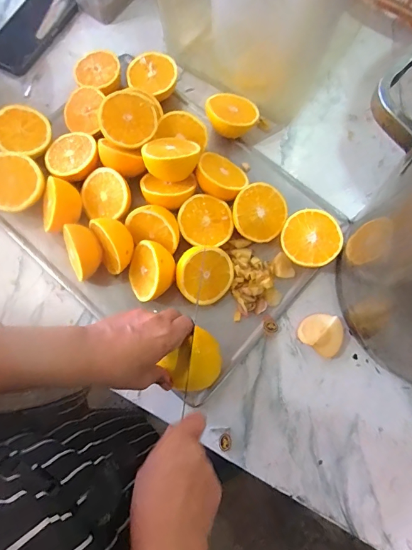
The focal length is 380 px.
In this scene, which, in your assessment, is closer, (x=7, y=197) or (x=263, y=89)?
(x=7, y=197)

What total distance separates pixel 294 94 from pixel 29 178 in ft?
1.349

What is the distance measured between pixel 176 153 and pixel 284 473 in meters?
0.423

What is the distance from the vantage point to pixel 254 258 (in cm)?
51.4

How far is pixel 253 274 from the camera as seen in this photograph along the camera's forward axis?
1.645 ft

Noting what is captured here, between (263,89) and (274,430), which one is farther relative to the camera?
(263,89)

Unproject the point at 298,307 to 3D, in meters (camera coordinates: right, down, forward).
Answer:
(0.123, 0.043, 0.508)

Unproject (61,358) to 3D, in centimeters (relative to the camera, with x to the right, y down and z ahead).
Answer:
(-12.9, 7.4, 33.6)

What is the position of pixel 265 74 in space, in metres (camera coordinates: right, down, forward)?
(0.094, -0.317, 0.600)

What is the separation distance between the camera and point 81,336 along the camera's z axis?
35.0 cm

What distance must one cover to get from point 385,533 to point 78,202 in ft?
1.815

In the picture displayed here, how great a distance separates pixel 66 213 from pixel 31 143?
11.9 centimetres

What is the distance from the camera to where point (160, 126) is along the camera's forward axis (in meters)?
0.536

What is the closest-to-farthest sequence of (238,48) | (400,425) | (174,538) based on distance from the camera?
(174,538), (400,425), (238,48)

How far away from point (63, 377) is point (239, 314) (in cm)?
23.7

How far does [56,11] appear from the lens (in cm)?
64.0

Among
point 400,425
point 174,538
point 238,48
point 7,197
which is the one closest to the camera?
point 174,538

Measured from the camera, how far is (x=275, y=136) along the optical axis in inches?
22.73

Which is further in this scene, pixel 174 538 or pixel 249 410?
pixel 249 410

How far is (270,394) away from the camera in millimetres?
478

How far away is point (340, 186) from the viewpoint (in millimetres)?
582

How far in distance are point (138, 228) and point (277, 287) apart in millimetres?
199

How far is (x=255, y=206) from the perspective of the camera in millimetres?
498
